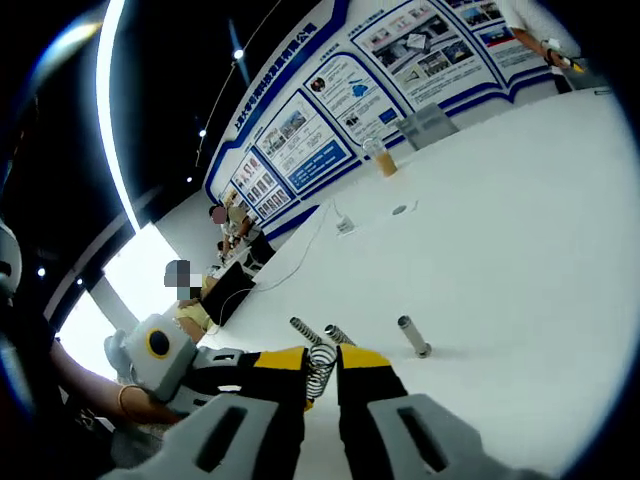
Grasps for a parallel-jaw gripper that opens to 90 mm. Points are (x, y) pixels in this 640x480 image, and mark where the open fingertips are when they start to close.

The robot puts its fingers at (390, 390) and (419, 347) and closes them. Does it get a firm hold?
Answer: No

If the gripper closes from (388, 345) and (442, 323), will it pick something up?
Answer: Yes

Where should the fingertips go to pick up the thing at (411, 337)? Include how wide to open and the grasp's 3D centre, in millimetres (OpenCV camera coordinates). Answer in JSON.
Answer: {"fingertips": [[401, 358], [425, 318]], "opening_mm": 45, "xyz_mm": [83, 83, 168]}

